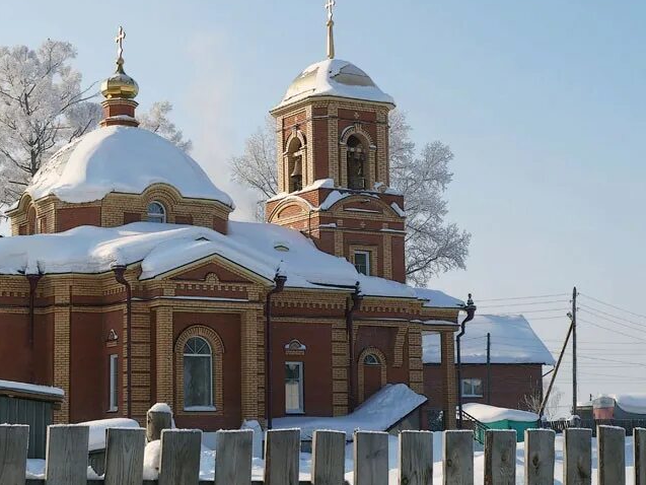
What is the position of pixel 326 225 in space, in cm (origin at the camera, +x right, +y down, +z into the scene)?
(8, -44, 3077)

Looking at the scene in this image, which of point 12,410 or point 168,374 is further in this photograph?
point 168,374

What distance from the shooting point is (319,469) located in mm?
4620

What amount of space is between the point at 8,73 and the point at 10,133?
2.19 m

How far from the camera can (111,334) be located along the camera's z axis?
80.4 ft

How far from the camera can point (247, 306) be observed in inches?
953

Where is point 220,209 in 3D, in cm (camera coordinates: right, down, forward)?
(-250, -81, 2852)

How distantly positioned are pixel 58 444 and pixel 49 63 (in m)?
37.1

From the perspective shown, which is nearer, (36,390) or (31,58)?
(36,390)

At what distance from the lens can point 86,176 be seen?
27.5m

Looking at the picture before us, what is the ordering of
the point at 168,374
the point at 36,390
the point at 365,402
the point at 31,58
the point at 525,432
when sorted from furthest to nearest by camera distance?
the point at 31,58, the point at 365,402, the point at 168,374, the point at 36,390, the point at 525,432

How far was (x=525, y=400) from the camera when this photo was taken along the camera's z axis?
4569cm

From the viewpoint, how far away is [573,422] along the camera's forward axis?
88.7ft

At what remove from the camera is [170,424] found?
18.9 ft

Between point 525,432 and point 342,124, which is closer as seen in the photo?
point 525,432

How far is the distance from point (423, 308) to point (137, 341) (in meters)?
10.2

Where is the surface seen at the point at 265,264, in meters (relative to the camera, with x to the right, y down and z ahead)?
(-1.24, 0.47, 24.97)

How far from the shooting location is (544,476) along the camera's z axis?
197 inches

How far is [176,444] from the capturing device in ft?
14.6

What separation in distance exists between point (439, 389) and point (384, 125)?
13934 mm

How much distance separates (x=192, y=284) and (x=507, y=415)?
12.7m

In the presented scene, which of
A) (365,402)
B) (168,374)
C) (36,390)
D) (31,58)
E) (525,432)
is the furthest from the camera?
(31,58)

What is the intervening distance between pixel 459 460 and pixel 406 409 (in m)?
22.6
